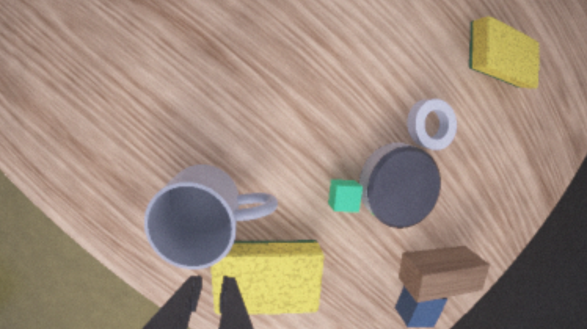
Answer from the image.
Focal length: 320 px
the sponge @ <273, 274> offset from gripper (L/R):
42 millimeters right
the mug depth (from camera):
324 millimeters
the sponge @ <273, 274> distance to camera:
309 millimeters
gripper-frame vertical shift to the block @ <418, 310>:
123 millimeters down
gripper tip distance to the roll of tape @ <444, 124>:
284 millimeters
the block @ <443, 273> vs the sponge @ <503, 52> nearest fingers:
the block
